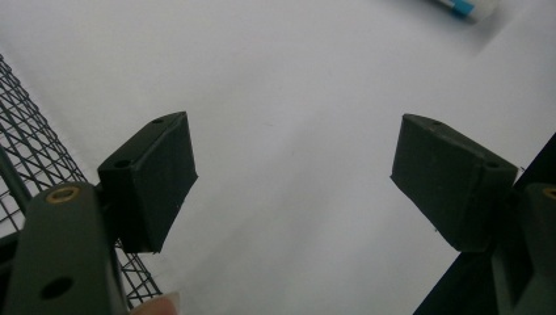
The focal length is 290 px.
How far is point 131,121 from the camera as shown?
0.589 feet

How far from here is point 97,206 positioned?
0.07 metres

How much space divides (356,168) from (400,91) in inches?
2.89

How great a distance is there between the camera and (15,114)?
16.9cm

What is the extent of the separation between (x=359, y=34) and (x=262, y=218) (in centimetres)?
16.5

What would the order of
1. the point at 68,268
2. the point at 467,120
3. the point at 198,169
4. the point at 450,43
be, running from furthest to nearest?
1. the point at 450,43
2. the point at 467,120
3. the point at 198,169
4. the point at 68,268

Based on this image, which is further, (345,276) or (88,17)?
(88,17)

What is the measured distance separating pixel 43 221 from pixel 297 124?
146 millimetres

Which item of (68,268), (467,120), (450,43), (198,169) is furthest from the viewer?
(450,43)

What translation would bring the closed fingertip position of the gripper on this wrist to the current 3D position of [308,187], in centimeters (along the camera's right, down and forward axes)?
(1.4, 2.2, 6.4)

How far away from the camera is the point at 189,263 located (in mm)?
149

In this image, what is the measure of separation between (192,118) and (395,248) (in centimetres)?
14.6

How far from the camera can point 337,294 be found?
0.488 feet

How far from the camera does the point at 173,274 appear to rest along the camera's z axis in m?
0.15

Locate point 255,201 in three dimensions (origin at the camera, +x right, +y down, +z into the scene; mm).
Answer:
(-13, 25, 166)

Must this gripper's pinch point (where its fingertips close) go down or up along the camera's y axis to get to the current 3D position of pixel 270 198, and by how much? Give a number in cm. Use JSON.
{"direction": "down", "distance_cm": 2.9}

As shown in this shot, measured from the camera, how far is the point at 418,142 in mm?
98

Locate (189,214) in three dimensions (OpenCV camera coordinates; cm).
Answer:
(-5.0, 3.2, 16.0)

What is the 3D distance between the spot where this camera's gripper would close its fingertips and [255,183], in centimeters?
6.8

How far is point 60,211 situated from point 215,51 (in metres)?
0.17

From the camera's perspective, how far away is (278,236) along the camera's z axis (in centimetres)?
15.9

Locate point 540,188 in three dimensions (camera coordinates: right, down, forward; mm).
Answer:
(67, 8, 72)

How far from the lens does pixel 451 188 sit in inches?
3.31

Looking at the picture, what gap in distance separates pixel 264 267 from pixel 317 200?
4.9cm

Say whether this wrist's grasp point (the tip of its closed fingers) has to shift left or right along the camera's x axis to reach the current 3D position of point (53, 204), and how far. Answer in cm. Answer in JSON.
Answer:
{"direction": "left", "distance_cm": 5.9}
